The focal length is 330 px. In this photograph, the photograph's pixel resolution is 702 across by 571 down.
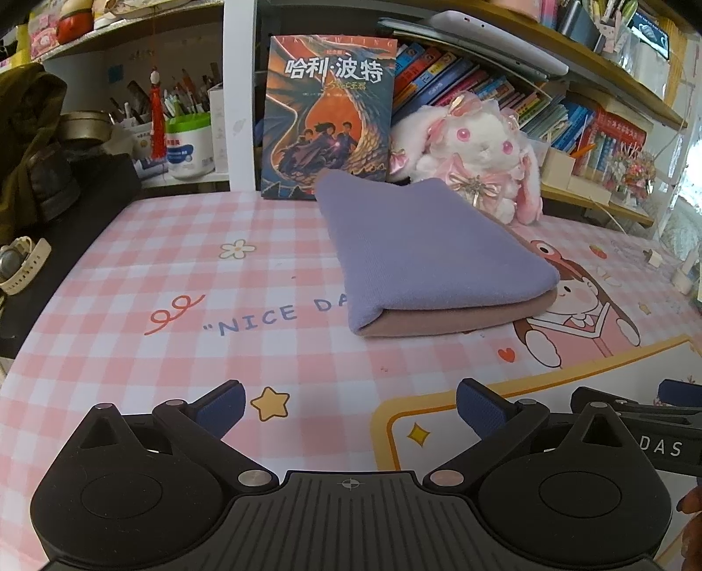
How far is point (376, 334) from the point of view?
23.7 cm

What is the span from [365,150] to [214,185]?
278 millimetres

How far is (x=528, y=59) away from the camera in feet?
1.09

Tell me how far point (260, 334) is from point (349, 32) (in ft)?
1.87

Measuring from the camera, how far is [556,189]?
1.681ft

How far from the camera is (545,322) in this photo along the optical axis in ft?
0.93

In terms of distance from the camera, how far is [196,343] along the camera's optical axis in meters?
0.23

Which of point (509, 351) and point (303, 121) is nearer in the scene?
point (509, 351)

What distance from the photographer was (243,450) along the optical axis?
6.87 inches

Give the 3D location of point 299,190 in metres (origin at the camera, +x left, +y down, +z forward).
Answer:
(0.068, -0.146, 0.409)

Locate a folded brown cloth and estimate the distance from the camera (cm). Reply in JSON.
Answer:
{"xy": [438, 322], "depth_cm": 24.7}

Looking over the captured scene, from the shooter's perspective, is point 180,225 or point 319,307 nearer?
point 319,307

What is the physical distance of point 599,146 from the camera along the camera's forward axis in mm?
483

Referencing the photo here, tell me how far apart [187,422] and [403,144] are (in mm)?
420

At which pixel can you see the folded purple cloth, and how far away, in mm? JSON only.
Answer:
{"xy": [420, 246], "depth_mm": 260}

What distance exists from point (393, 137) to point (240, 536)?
1.502 feet

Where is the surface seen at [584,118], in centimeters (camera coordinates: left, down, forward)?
(-47.1, -37.2, 46.0)

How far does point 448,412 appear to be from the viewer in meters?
0.21

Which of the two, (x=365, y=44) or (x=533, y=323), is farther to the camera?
(x=365, y=44)
